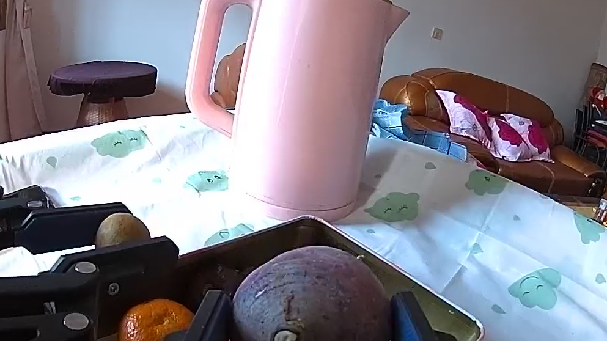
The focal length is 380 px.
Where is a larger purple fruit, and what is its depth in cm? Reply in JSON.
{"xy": [311, 329], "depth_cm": 9.5}
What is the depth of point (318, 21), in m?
0.281
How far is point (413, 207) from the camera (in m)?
0.398
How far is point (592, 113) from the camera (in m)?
3.077
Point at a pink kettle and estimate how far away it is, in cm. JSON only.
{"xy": [321, 30], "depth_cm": 28.4}
